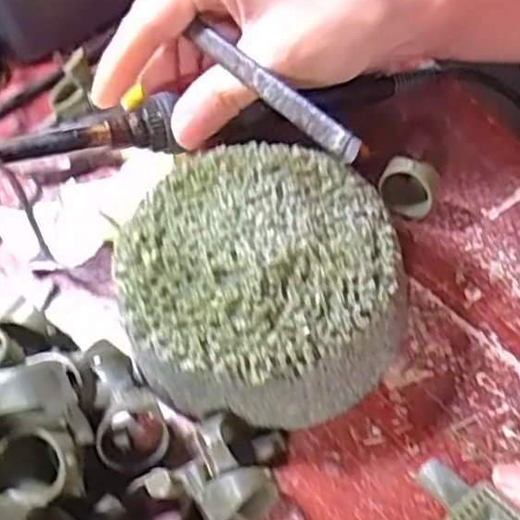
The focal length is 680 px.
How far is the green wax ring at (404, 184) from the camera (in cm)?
29.2
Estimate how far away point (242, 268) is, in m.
0.24
